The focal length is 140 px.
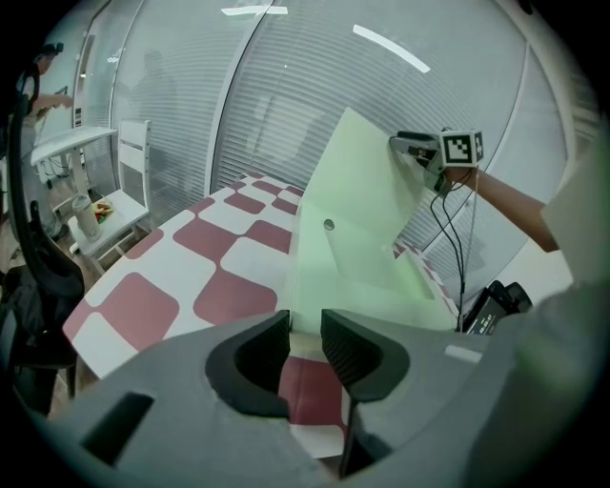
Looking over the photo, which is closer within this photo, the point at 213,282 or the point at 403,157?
the point at 213,282

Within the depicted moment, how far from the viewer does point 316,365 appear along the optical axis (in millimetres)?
124

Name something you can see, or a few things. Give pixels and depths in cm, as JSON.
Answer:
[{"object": "table", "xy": [270, 234], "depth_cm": 25.5}, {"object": "round snap", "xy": [328, 224], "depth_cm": 34.2}]

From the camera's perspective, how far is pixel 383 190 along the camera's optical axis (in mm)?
327

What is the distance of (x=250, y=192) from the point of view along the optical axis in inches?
13.90

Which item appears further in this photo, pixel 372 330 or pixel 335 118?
pixel 335 118

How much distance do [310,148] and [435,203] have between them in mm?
580

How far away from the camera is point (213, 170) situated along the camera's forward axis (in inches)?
20.68

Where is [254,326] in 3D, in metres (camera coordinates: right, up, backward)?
(-0.031, -0.053, -0.079)

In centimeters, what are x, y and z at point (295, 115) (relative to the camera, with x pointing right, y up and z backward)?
(-3.2, 43.5, -40.4)

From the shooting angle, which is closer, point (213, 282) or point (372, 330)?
point (372, 330)

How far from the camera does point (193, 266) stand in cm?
15.1

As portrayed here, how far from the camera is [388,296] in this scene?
165mm

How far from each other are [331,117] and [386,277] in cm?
52.3

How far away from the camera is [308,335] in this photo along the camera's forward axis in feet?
0.39

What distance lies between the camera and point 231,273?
16.9cm

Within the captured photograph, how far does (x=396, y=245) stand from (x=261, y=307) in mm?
521

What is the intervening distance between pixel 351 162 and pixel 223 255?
31.2cm
